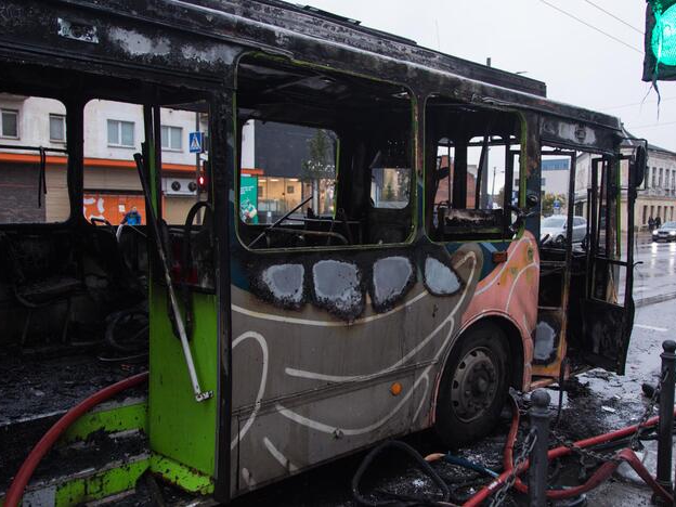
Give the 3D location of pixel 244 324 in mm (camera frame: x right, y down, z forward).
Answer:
(-503, 383, 3336)

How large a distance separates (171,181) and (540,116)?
10.1 ft

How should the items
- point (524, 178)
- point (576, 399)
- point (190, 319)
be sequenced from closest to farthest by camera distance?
point (190, 319) < point (524, 178) < point (576, 399)

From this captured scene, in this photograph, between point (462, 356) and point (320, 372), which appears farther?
point (462, 356)

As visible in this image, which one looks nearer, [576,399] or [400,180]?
[400,180]

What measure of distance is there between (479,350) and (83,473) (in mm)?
3030

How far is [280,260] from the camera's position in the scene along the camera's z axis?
3487 millimetres

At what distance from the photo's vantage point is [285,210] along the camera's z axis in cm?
618

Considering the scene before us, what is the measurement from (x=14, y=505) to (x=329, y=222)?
360 cm

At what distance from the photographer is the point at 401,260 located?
4.19 meters

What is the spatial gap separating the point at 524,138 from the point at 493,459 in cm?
263

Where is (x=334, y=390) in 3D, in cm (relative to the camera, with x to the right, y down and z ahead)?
(-2, 86, 385)

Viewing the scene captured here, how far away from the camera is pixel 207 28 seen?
10.3 ft

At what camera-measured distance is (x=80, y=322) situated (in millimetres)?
5363

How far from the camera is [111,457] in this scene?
3.53m

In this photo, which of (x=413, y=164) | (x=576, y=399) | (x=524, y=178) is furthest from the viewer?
(x=576, y=399)

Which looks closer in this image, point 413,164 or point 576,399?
point 413,164

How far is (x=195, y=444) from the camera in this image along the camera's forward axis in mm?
3428

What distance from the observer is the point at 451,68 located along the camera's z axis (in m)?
5.47

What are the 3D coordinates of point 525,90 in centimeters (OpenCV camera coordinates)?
(185, -161, 595)

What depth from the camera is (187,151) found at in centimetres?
503

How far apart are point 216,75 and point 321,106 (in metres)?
2.40

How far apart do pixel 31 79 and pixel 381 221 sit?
9.77ft
